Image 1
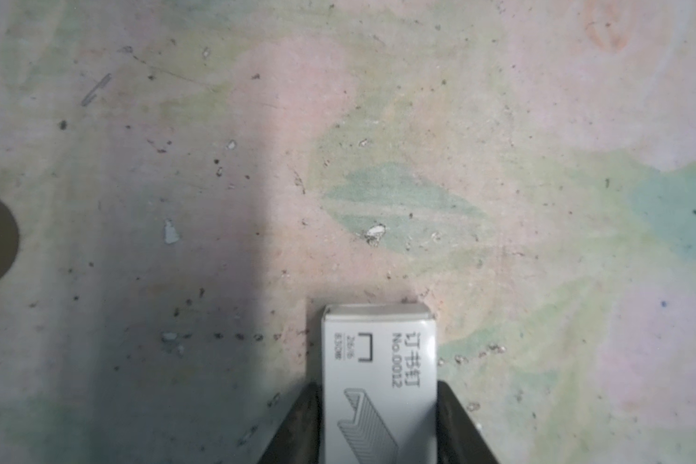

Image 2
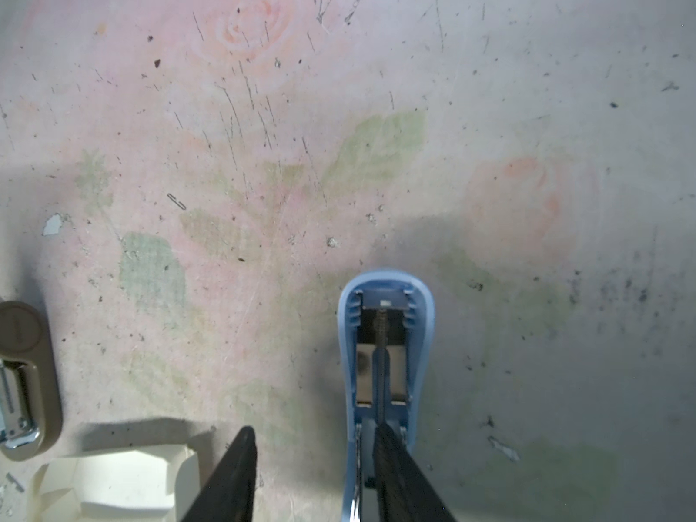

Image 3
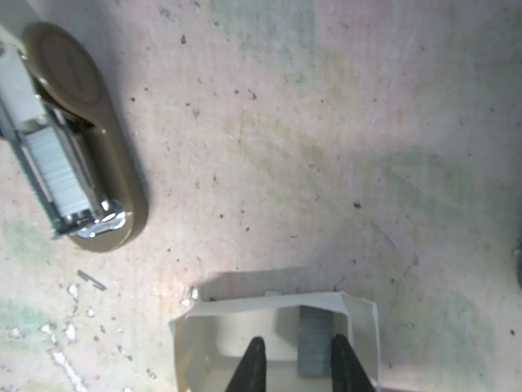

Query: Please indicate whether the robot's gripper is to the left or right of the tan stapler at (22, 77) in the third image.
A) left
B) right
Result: B)
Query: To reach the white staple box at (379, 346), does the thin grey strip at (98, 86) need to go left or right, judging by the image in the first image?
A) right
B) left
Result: A)
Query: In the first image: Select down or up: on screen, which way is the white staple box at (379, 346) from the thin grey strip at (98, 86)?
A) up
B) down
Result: B)
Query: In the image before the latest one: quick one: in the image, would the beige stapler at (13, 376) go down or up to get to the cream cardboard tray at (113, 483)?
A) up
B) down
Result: B)
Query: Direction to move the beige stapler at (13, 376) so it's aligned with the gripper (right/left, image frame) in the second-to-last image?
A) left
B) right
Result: B)
